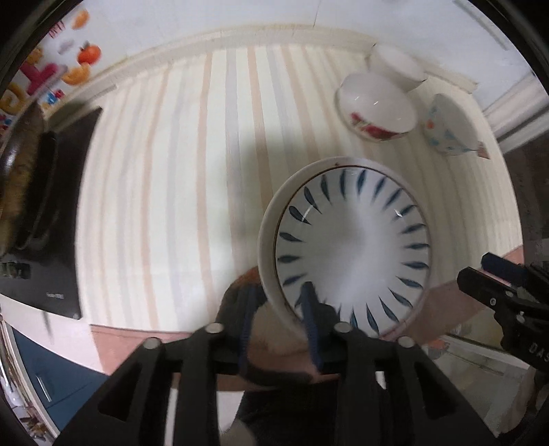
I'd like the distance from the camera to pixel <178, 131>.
Approx. 27.6 cm.
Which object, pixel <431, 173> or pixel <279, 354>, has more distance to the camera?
Pixel <431, 173>.
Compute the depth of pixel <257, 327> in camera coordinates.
Approx. 23.4 cm.
